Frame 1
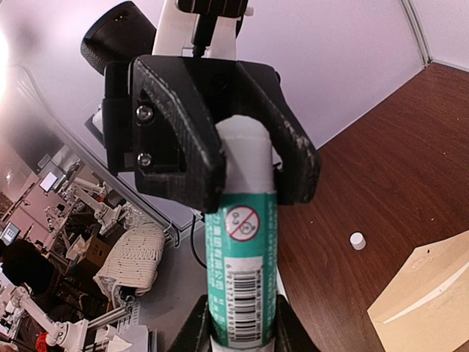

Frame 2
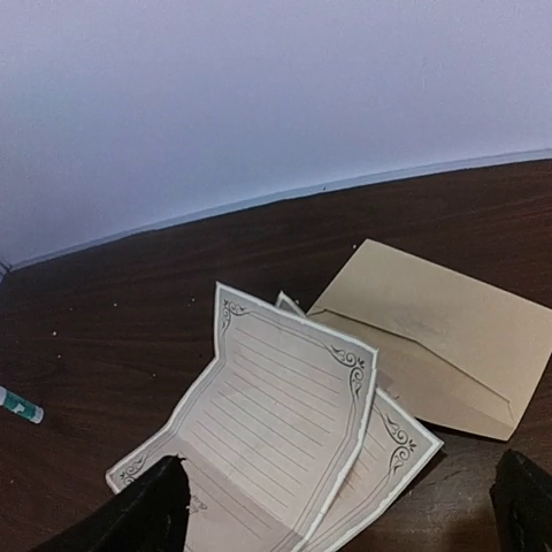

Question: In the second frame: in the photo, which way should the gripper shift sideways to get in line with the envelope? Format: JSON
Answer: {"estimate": "right"}

